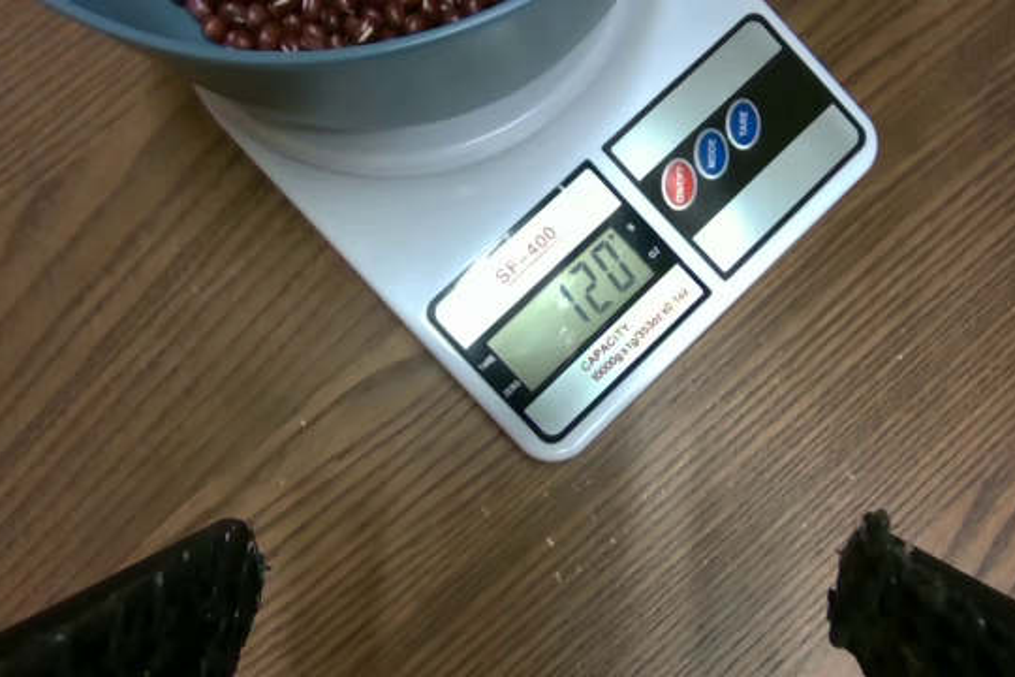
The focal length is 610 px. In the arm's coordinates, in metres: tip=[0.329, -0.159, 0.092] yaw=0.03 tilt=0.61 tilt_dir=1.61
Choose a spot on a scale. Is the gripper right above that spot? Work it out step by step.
Scale: at (559, 224)
Going straight down, the gripper lands at: (558, 496)
Error right in the picture ≈ -0.001 m
Error up in the picture ≈ 0.081 m
Picture right, in the arm's axes = (cos(yaw), sin(yaw)) = (cos(0.03), sin(0.03)) = (1.000, 0.030)
Picture up, in the arm's axes = (-sin(yaw), cos(yaw)) = (-0.030, 1.000)
Move = error right * picture right + error up * picture up = -0.001 * (1.000, 0.030) + 0.081 * (-0.030, 1.000) = (-0.003, 0.081) m
New position = tip + move = (0.329, -0.159) + (-0.003, 0.081) = (0.326, -0.078) m
Distance to move = sqrt((-0.003)^2 + 0.081^2) = 0.081 m
Lined up (within 0.02 m)? 0.081 >= 0.02, so no
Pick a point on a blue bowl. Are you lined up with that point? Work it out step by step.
Blue bowl: at (420, 78)
Going straight down, the gripper lands at: (558, 496)
Error right in the picture ≈ -0.027 m
Error up in the picture ≈ 0.089 m
Picture right, in the arm's axes = (cos(yaw), sin(yaw)) = (cos(0.03), sin(0.03)) = (1.000, 0.030)
Picture up, in the arm's axes = (-sin(yaw), cos(yaw)) = (-0.030, 1.000)
Move = error right * picture right + error up * picture up = -0.027 * (1.000, 0.030) + 0.089 * (-0.030, 1.000) = (-0.030, 0.088) m
New position = tip + move = (0.329, -0.159) + (-0.030, 0.088) = (0.299, -0.071) m
Distance to move = sqrt((-0.030)^2 + 0.088^2) = 0.093 m
Lined up (within 0.02 m)? 0.093 >= 0.02, so no
